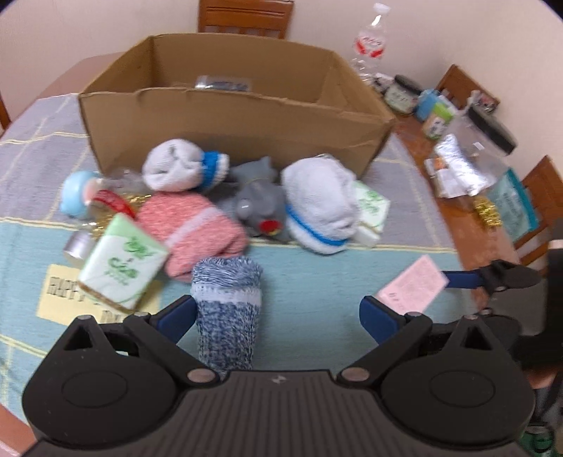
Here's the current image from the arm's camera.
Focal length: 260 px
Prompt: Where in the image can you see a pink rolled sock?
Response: 192,236

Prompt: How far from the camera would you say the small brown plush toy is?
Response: Not visible.

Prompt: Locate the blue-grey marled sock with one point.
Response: 227,309

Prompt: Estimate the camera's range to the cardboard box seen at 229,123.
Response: 198 mm.

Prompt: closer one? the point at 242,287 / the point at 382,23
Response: The point at 242,287.

